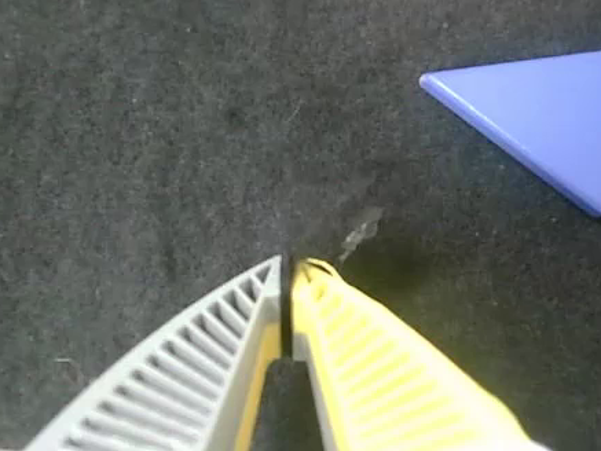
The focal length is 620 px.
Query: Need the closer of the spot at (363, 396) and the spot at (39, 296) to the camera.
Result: The spot at (363, 396)
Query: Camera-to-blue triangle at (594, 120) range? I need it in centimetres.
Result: 13.0 centimeters
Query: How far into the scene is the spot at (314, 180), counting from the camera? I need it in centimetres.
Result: 13.9 centimeters
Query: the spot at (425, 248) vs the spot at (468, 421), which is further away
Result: The spot at (425, 248)
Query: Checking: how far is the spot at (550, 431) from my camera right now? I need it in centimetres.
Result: 13.1 centimeters
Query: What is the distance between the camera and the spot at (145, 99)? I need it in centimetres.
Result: 14.4 centimeters
